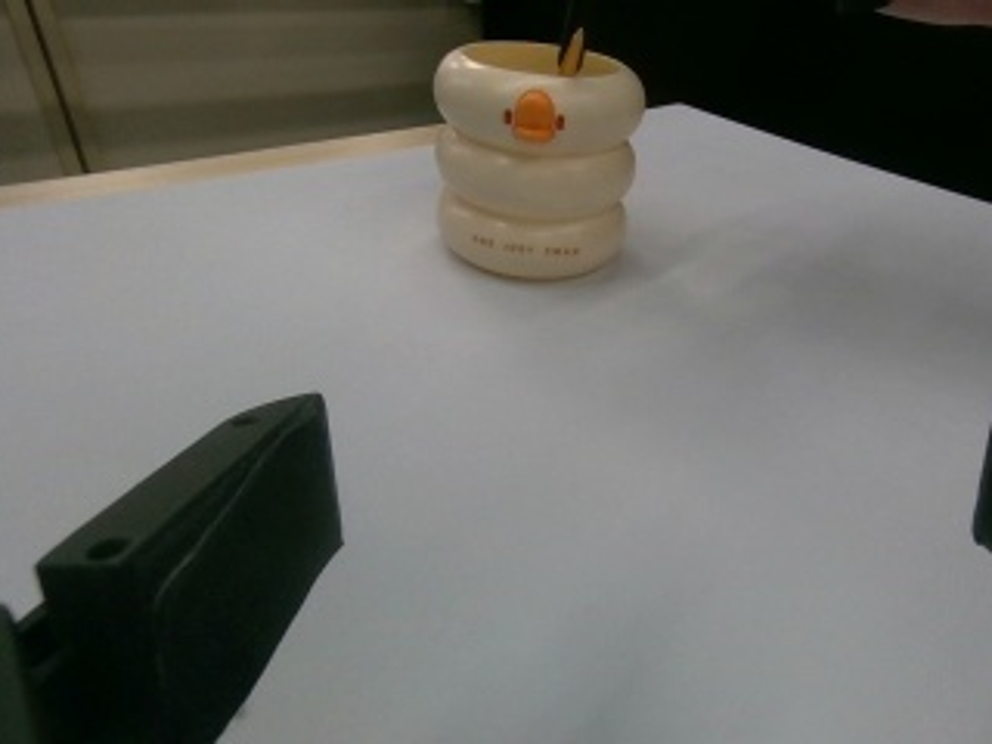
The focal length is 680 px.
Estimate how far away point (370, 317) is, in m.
0.302
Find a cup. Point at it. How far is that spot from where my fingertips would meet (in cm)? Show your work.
Where the fingertips would meet: pixel (646, 418), depth ≈ 11.4 cm
Cup: pixel (531, 147), depth ≈ 30.1 cm
Forward = object depth - fingertip depth = 30.1 - 11.4 = 18.7 cm
Right of the fingertips ≈ -3.6 cm
Down from the fingertips ≈ -10.9 cm
Total distance = √(forward² + right² + down²) = √(18.7² + (-3.6)² + (-10.9)²) = 21.9 cm
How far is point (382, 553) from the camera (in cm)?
19.9
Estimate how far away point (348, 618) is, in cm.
18.0
